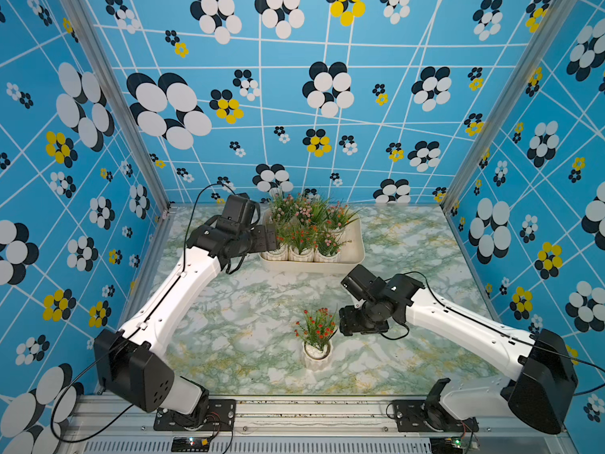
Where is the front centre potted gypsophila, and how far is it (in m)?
(316, 331), 0.738 m
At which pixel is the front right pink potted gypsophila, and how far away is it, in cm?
(313, 213), 99.8 cm
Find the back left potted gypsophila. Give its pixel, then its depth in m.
(284, 209), 1.028 m
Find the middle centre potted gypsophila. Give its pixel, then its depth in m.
(328, 241), 0.932 m
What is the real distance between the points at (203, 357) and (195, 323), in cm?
11.2
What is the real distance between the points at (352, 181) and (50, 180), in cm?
96.1
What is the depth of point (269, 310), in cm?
94.1
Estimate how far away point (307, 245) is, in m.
0.945
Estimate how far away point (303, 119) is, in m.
0.984
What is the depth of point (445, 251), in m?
1.085
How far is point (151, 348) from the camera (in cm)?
41.7
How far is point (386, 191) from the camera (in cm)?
121.5
